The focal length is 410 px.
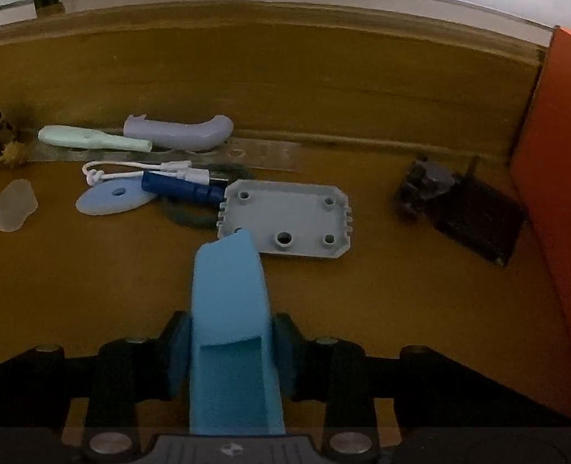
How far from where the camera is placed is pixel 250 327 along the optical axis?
0.139m

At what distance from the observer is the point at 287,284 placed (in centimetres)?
19.3

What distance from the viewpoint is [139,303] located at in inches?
7.02

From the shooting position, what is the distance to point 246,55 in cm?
23.6

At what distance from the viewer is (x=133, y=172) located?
22.8cm

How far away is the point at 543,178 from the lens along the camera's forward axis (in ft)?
0.736

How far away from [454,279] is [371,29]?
0.152 meters

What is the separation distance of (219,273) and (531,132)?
0.229 metres

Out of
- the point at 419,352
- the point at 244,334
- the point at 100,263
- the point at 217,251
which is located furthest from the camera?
the point at 100,263

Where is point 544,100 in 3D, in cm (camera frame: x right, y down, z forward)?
(17.5, -8.4, 22.1)

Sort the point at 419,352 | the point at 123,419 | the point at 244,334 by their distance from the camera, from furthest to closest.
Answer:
the point at 244,334
the point at 419,352
the point at 123,419

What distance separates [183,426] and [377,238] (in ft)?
0.451

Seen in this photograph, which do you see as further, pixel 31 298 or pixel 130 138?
pixel 130 138

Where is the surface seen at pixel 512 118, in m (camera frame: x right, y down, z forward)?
(0.166, -0.080, 0.254)

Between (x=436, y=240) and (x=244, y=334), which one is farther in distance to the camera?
(x=436, y=240)

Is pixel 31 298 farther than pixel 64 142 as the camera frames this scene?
No

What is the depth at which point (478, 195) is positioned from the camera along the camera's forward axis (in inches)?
9.41

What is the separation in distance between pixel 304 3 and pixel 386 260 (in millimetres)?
164

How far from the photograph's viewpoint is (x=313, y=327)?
0.581ft

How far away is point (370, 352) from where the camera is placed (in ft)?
0.557

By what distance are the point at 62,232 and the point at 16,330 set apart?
0.217ft

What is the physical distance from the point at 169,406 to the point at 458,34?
0.260 metres

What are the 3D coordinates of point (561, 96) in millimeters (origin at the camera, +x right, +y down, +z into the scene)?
(174, -81, 201)
